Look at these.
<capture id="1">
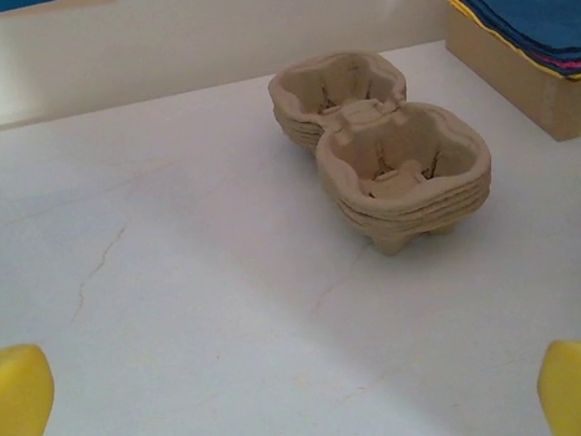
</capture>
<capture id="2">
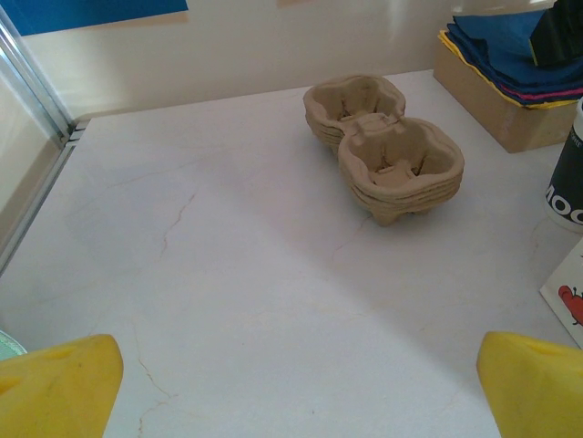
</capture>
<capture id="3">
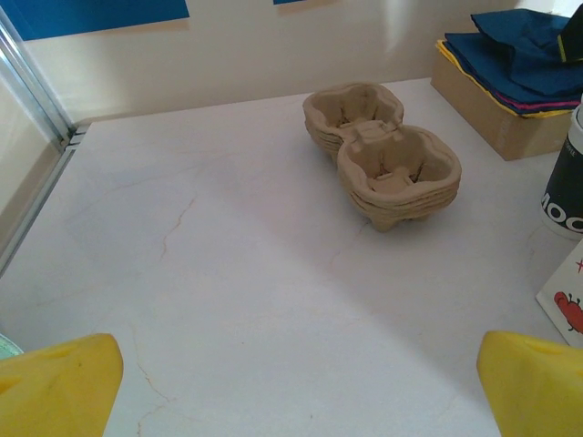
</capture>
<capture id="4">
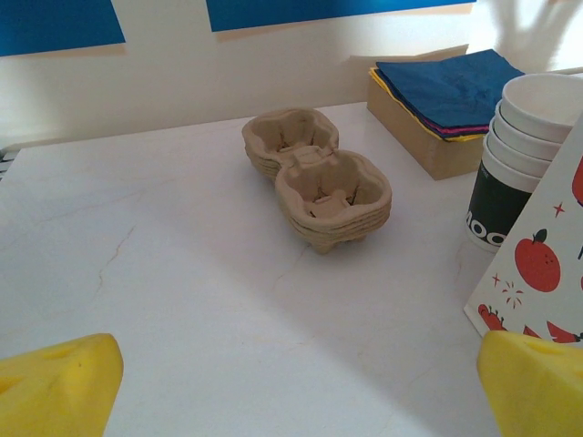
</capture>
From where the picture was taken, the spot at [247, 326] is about 0.33 m away.
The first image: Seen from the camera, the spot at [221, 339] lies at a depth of 0.33 m.
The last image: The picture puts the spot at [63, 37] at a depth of 0.49 m.
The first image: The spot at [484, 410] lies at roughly 0.27 m from the camera.
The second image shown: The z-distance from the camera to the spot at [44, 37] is 0.52 m.
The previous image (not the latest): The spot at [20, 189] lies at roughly 0.53 m from the camera.
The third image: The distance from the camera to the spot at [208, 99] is 0.61 m.
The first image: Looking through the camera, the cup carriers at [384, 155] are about 0.37 m away.
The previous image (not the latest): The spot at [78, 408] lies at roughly 0.08 m from the camera.
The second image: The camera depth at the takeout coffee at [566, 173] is 0.31 m.
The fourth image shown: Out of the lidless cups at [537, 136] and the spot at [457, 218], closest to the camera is the lidless cups at [537, 136].
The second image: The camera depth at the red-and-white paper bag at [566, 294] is 0.27 m.
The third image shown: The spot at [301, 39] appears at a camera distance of 0.55 m.
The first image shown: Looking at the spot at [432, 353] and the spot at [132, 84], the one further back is the spot at [132, 84].
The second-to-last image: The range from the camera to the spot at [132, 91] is 0.59 m.
